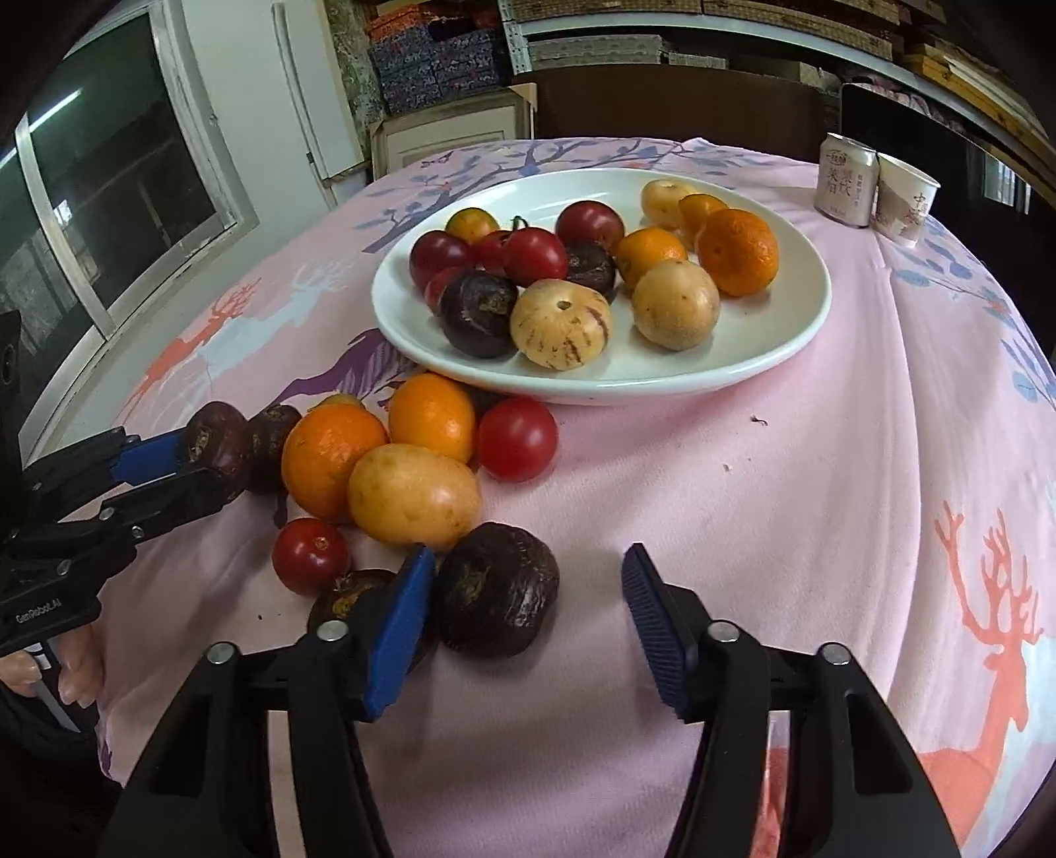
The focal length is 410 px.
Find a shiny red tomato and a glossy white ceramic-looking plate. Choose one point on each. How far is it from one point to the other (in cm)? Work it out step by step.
Shiny red tomato: pixel (519, 430), depth: about 14.0 cm
Glossy white ceramic-looking plate: pixel (760, 332), depth: about 16.9 cm
Difference in the image plane: about 12.6 cm
Depth difference = 16.9 - 14.0 = 2.9 cm
Total distance = sqrt(difference in the image plane^2 + depth difference^2) = sqrt(12.6^2 + 2.9^2) = 12.9 cm
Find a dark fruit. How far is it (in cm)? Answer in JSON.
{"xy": [496, 582], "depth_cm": 10.6}
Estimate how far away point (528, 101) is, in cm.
86.4
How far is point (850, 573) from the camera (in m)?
0.102
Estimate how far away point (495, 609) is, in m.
0.103
